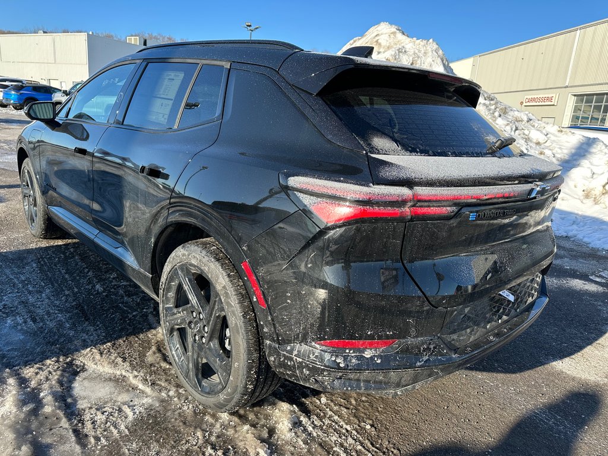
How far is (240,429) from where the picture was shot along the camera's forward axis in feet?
6.98

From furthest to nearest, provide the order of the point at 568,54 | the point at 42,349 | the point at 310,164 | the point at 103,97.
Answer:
the point at 568,54 > the point at 103,97 > the point at 42,349 > the point at 310,164

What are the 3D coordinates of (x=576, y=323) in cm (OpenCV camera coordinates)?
(234, 82, 361)

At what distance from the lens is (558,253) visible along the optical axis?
538cm

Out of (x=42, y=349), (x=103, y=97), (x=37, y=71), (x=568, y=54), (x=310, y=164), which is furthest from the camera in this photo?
(x=37, y=71)

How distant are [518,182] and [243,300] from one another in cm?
138

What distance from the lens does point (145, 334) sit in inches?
114

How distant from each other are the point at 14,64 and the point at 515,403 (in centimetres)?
6666

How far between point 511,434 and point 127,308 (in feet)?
8.79

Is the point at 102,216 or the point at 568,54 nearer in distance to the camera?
the point at 102,216

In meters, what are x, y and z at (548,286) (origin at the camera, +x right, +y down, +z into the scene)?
(2.49, 0.60, 4.29)

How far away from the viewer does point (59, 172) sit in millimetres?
3676

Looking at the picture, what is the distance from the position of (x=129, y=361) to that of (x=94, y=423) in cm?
52

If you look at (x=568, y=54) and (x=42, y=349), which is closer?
(x=42, y=349)

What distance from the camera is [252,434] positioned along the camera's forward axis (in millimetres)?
2096

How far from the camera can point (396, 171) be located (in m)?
1.65

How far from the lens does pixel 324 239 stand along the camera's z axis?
1.60m

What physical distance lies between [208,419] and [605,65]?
39.7 meters

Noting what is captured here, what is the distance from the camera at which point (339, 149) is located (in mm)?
1740

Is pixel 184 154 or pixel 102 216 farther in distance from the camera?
pixel 102 216

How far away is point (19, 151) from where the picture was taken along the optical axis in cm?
476

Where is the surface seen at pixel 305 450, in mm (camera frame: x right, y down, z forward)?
(7, 1071, 2025)

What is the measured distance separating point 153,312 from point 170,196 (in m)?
1.27
